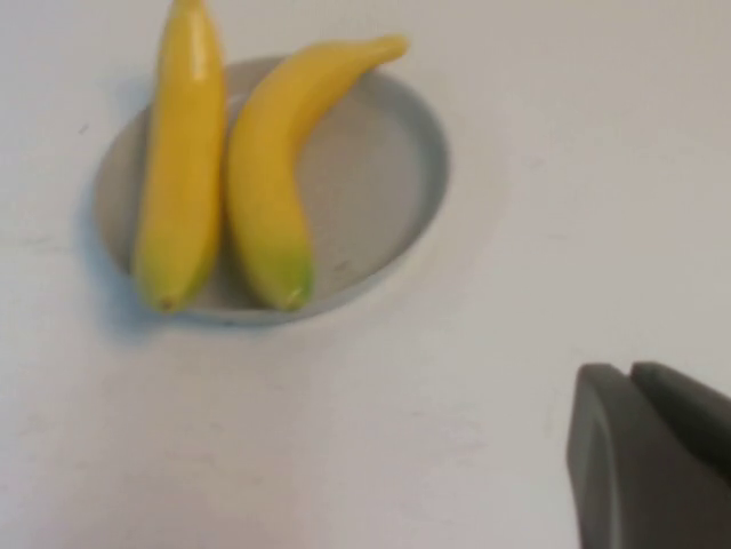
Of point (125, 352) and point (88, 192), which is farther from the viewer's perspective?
point (88, 192)

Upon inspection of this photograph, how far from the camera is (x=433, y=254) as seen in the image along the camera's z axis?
356mm

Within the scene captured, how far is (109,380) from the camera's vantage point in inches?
12.60

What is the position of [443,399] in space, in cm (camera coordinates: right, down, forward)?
(3.6, 4.9, 30.7)

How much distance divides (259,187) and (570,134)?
18.9 cm

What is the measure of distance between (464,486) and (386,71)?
0.893 feet

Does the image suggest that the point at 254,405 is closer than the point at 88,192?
Yes

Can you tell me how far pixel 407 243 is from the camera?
355 mm

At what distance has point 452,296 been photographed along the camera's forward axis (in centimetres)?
34.0

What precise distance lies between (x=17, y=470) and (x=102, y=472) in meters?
0.037

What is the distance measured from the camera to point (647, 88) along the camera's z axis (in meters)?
0.423

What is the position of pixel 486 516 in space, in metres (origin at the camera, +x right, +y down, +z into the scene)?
(0.049, 0.090, 0.276)

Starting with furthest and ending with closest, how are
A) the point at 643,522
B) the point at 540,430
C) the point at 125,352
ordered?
the point at 125,352
the point at 540,430
the point at 643,522

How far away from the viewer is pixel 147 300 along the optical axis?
303 mm

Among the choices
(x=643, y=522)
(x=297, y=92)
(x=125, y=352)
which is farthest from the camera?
(x=297, y=92)

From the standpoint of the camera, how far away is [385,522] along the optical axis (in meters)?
0.276

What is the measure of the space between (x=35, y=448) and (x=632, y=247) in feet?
0.972

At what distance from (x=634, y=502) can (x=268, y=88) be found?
333mm

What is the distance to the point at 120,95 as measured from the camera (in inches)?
17.31

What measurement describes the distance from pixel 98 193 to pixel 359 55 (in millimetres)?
164

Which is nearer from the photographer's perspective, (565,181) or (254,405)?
(254,405)

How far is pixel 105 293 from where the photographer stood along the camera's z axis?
0.350 metres

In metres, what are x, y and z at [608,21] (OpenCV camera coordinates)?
(0.162, -0.178, 0.463)
